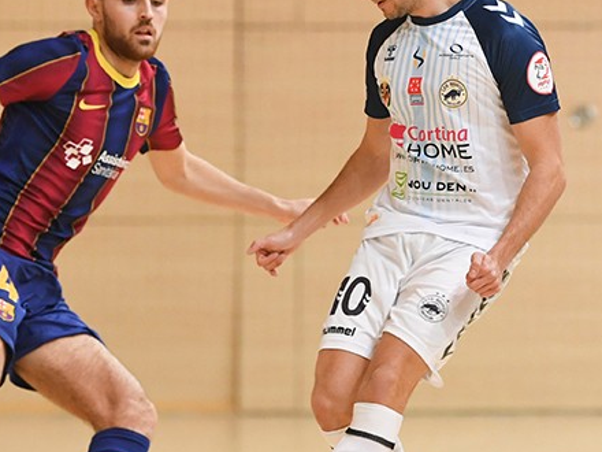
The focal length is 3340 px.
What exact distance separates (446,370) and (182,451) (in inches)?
190

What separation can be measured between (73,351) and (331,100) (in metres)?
13.2

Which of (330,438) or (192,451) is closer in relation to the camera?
(330,438)

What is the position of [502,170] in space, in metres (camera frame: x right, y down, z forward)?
(0.55, -0.15, 9.14)

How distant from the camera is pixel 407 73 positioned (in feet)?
30.1

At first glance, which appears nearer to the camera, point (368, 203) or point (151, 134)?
point (151, 134)

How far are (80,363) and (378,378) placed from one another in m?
1.19

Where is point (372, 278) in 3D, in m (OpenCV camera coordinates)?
(0.19, 0.14, 9.05)

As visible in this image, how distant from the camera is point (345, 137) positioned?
74.1ft

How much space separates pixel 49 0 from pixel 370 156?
43.3ft

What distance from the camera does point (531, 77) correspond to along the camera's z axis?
8.83m

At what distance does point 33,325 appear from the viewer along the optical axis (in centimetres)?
957

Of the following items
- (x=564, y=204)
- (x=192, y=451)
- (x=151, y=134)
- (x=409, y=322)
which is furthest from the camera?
(x=564, y=204)

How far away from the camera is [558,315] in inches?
882

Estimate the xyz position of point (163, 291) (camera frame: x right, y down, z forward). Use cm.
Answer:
(-94, 44, 2275)

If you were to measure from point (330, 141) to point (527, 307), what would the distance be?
1.74 meters

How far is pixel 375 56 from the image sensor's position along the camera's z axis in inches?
375

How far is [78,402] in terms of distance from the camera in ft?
31.1

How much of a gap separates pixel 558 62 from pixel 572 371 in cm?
208

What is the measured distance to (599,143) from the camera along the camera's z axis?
73.6ft

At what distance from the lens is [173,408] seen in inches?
892

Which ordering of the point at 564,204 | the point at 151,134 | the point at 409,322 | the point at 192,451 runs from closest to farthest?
the point at 409,322 → the point at 151,134 → the point at 192,451 → the point at 564,204

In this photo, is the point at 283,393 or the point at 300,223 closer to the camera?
the point at 300,223
